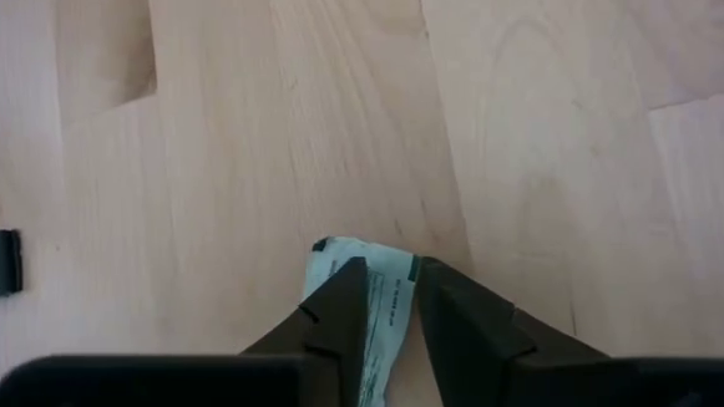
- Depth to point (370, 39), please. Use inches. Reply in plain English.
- The depth of point (370, 39) is 4.3 in.
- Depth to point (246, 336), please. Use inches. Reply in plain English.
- The depth of point (246, 336) is 4.6 in.
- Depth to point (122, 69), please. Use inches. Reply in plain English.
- The depth of point (122, 69) is 5.3 in.
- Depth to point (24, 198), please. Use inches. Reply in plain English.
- The depth of point (24, 198) is 5.6 in.
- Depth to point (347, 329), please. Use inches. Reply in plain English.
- The depth of point (347, 329) is 2.6 in.
